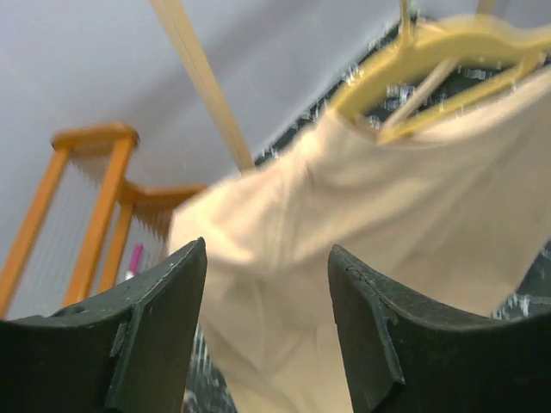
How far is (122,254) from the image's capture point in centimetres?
47.3

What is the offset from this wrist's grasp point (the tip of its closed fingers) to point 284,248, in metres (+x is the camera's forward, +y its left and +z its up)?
(0.077, -0.012, -0.007)

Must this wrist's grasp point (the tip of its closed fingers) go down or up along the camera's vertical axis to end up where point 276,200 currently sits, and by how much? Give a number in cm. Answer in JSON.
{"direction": "up", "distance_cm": 2.4}

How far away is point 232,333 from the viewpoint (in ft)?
1.036

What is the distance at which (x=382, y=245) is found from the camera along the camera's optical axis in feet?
0.865

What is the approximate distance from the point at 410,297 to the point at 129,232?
47.2 cm

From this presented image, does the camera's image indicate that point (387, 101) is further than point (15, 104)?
Yes

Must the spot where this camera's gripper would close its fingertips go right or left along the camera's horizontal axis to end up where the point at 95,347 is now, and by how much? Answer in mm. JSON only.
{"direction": "left", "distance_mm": 27}

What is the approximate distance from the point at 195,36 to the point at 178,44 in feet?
0.045

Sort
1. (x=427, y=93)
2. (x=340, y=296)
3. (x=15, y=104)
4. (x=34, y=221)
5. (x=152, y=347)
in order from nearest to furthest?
1. (x=152, y=347)
2. (x=340, y=296)
3. (x=34, y=221)
4. (x=15, y=104)
5. (x=427, y=93)

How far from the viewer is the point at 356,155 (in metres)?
0.198

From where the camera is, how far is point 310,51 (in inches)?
27.29

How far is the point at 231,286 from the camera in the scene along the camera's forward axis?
0.263 meters

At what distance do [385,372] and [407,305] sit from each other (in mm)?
16

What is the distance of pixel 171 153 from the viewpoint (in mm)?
583

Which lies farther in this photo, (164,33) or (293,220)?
(164,33)

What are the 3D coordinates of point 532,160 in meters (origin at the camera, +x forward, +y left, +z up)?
(0.259, -0.205, 0.038)

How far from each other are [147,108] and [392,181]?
41.7 centimetres

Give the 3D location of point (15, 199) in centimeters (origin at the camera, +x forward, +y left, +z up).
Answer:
(44.4, 33.8, 1.3)

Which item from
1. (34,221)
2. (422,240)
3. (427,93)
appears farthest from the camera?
(427,93)

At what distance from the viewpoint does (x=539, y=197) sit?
28.8cm

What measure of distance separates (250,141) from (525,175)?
0.506 metres

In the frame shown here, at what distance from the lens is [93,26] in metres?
0.410

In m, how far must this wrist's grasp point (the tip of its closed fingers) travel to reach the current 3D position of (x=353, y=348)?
0.060

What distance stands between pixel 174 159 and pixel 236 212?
1.314 ft

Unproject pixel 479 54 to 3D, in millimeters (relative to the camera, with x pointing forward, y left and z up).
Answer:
(178, -112, 82)

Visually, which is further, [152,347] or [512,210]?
[512,210]
